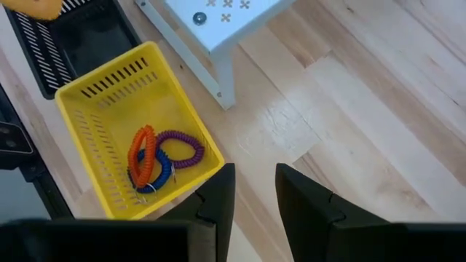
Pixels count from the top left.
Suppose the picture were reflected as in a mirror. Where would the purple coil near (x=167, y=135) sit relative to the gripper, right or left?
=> right
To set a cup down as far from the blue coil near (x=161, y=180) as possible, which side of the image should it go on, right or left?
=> right
